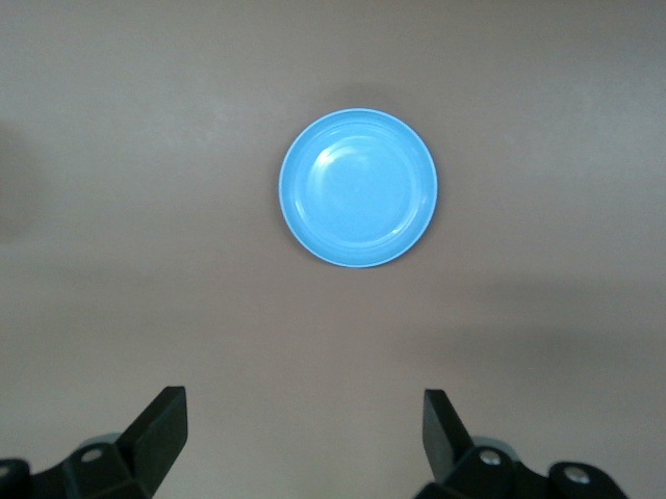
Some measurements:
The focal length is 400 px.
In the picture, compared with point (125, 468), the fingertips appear higher.
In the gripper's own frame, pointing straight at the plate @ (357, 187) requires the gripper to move up.
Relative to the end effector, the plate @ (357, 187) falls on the right.
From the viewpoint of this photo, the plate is 51.8 cm away.
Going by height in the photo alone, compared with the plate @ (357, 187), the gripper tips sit lower.
